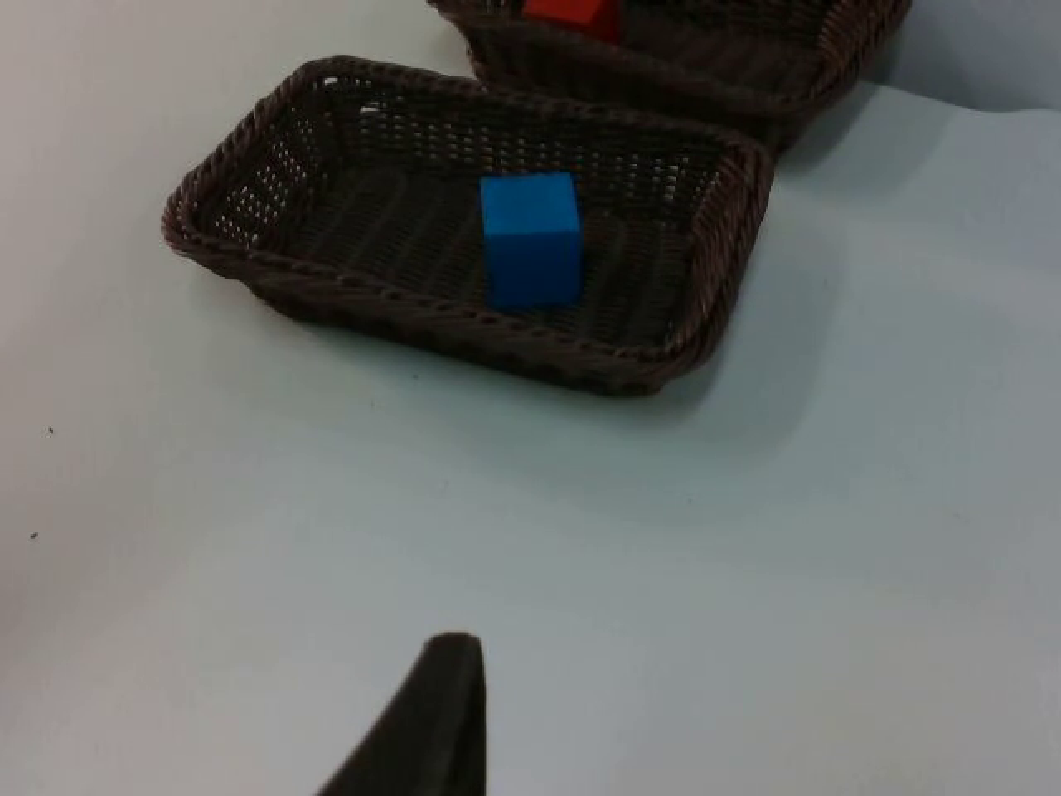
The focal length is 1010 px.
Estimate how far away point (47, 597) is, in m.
0.441
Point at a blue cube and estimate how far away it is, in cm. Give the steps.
Pixel: (532, 228)
Opposite edges: (528, 176), (537, 305)
Apparent span = √((537 - 528)² + (305 - 176)²) = 129 px
Real span ≈ 6.8 cm
Depth = focal length × real span / apparent span = 1010 × 6.8 / 129 = 53.2 cm
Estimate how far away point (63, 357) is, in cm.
53.8
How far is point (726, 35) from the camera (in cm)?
72.7
